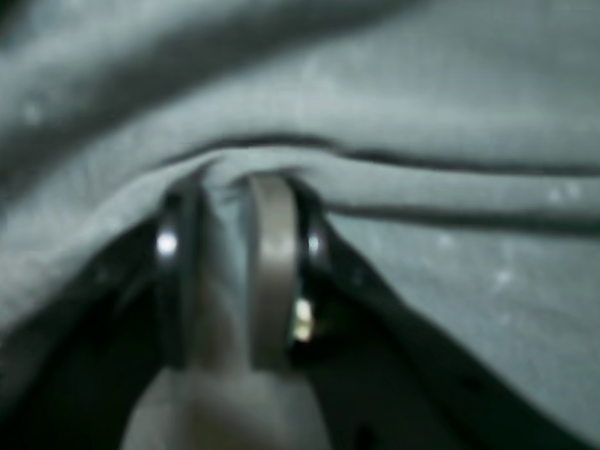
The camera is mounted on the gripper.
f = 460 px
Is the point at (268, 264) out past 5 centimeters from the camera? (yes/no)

Yes.

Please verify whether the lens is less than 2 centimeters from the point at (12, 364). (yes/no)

No.

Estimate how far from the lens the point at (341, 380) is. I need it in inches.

That's 3.4 inches.

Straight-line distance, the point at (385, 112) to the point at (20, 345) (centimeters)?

Looks like 10.4 centimeters.

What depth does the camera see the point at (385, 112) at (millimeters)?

Roughly 129 millimeters.

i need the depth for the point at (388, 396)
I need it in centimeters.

The depth is 7.3 centimeters.

